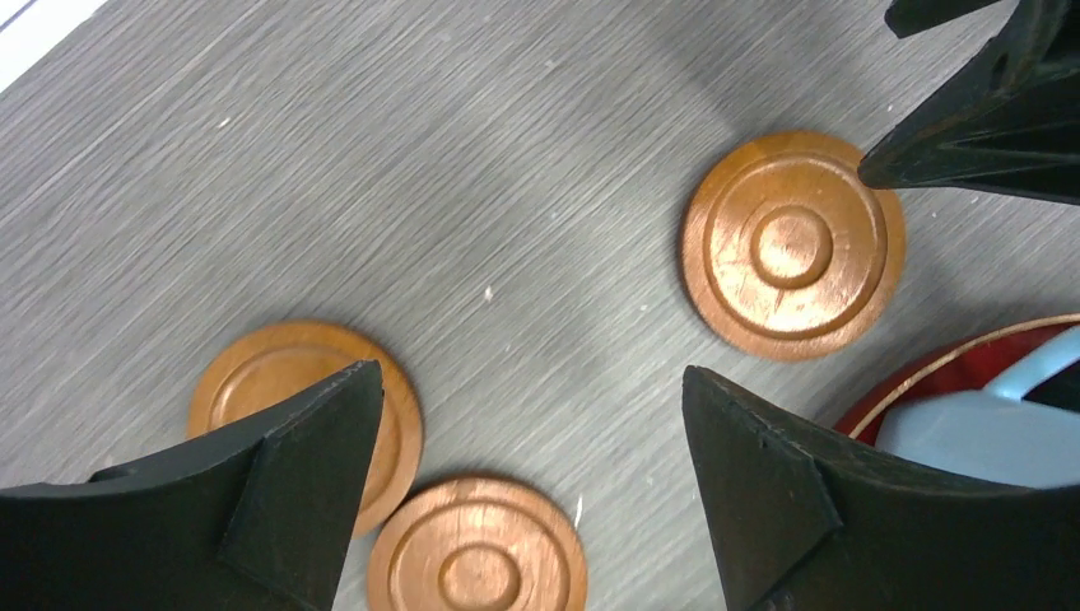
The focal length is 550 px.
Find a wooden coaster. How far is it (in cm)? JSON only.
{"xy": [792, 234], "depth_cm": 26.3}
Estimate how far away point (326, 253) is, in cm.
26.0
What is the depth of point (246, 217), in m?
0.257
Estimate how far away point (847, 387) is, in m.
0.280
